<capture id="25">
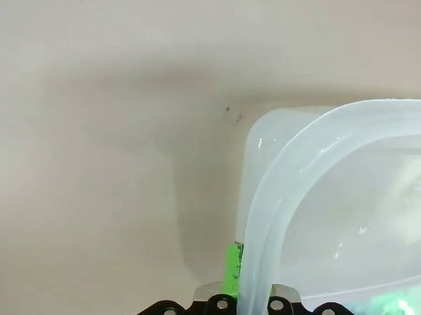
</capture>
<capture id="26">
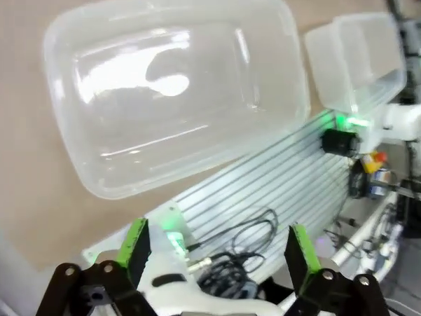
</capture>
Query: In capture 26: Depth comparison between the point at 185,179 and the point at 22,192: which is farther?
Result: The point at 185,179, by depth.
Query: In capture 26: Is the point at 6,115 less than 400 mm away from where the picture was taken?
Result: Yes.
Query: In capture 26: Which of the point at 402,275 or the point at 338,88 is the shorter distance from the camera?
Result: The point at 338,88 is nearer.
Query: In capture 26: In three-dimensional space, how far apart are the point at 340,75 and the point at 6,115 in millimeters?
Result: 551 mm or so.
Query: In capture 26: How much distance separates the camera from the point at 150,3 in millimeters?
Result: I'd say 285 mm.
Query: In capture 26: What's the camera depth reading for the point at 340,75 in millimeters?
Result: It's roughly 413 mm from the lens.
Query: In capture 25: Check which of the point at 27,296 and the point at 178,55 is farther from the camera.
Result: The point at 27,296 is farther.
